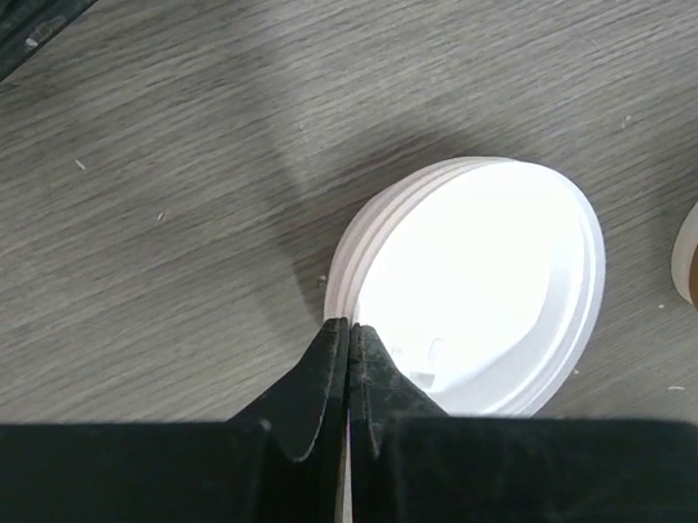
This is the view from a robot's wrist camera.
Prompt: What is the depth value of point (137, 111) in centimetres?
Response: 14.9 cm.

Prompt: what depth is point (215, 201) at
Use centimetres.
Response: 16.5 cm.

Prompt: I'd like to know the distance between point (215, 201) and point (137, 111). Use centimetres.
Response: 3.2 cm.

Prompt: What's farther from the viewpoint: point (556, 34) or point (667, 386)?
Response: Point (667, 386).

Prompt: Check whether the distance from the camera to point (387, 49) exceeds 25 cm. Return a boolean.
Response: False

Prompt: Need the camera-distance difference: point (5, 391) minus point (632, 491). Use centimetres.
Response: 13.9 cm.

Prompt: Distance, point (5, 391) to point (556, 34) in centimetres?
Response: 20.2 cm.

